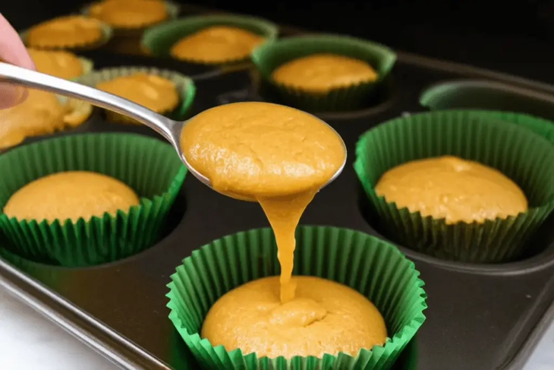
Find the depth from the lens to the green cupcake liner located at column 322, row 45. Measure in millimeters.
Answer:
476 mm
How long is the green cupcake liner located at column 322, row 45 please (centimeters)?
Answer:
6.7 cm
